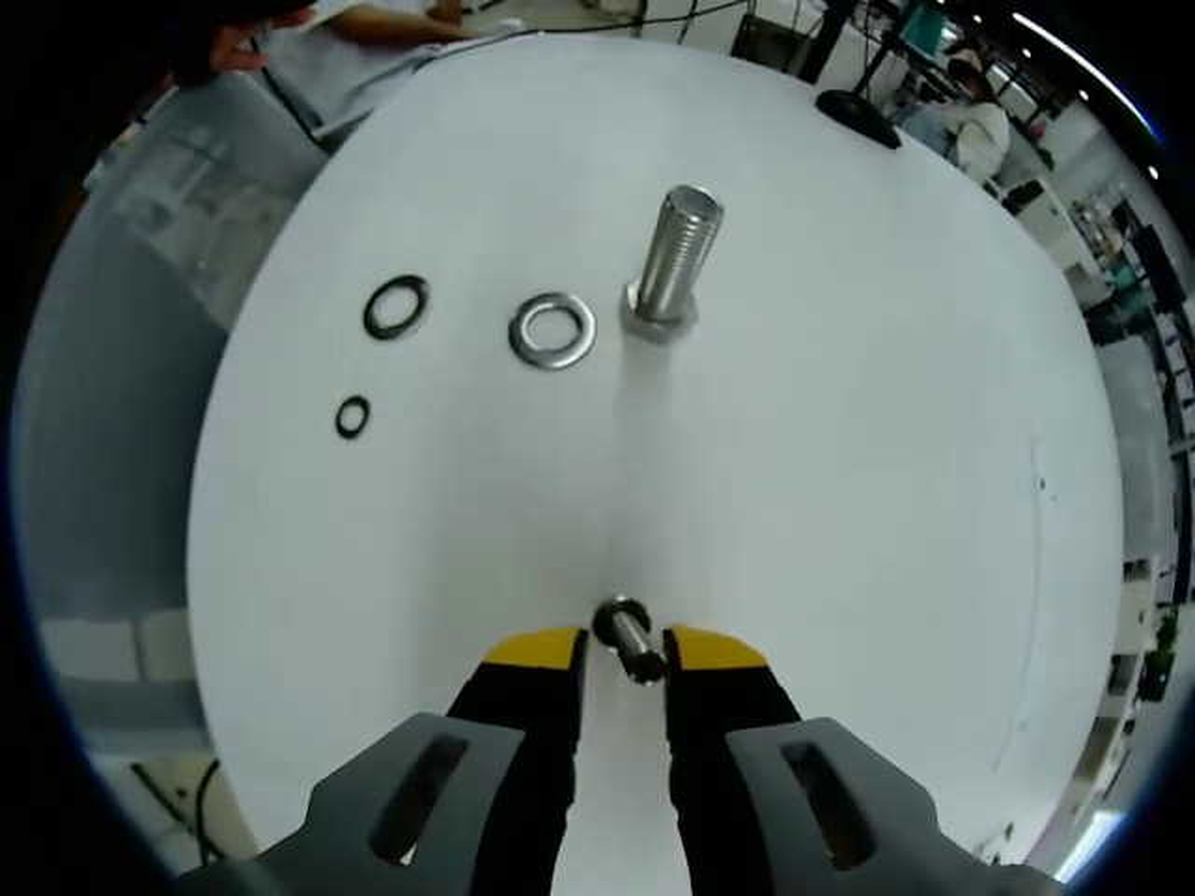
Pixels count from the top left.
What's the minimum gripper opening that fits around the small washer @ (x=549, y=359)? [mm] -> 36 millimetres.
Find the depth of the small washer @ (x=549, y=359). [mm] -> 153 millimetres.
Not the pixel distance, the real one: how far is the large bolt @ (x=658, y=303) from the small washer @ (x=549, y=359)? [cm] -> 4.8 centimetres.
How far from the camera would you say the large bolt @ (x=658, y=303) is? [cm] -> 14.1 centimetres.
